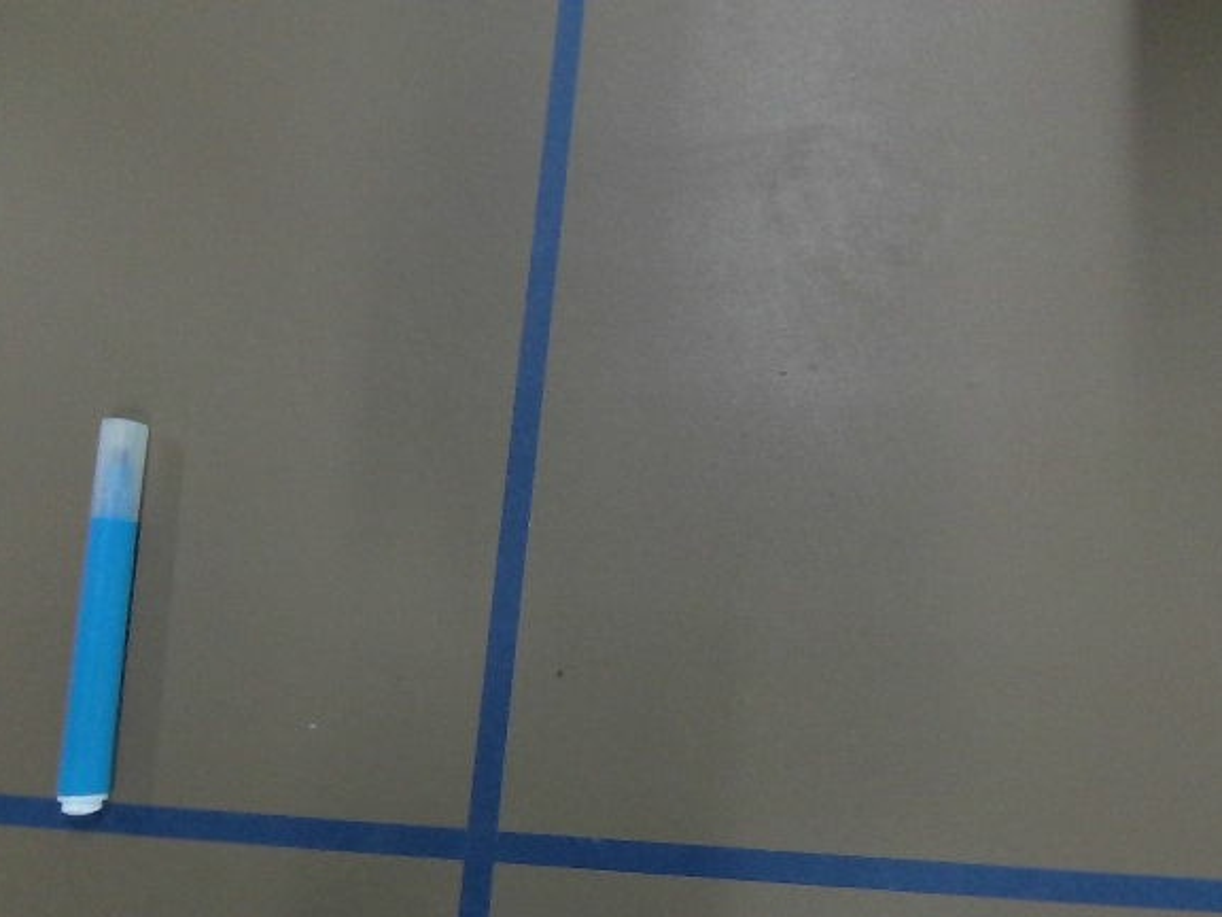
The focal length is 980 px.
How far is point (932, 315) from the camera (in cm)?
35.1
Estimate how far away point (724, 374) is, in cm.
35.0
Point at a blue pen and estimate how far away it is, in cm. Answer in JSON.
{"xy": [117, 482], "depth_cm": 33.9}
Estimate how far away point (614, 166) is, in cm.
36.6
